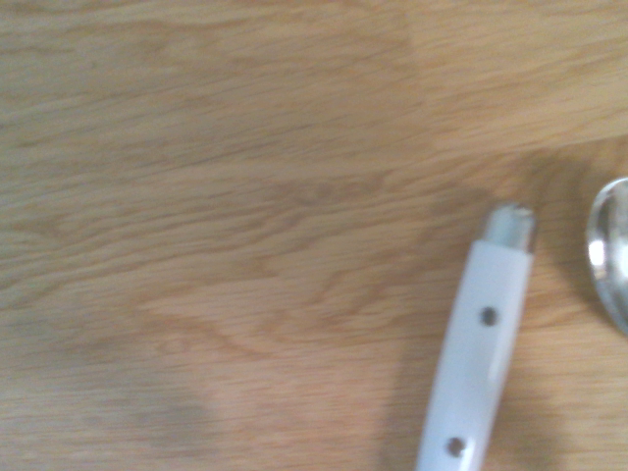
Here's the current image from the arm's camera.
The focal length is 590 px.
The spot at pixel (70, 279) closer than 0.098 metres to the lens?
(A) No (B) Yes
(A)
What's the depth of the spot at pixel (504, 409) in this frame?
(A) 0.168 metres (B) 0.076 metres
(A)
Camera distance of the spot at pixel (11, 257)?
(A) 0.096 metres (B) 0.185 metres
(B)
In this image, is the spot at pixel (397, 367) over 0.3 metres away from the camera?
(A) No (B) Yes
(A)
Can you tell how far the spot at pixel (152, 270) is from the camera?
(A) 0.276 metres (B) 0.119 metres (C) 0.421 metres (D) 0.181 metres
(D)
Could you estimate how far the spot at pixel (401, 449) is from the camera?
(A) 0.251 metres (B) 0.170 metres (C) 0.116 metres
(B)
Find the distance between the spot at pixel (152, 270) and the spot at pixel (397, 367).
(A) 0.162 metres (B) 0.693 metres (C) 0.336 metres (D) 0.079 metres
(D)
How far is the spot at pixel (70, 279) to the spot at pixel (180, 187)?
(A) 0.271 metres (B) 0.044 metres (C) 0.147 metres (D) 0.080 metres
(B)
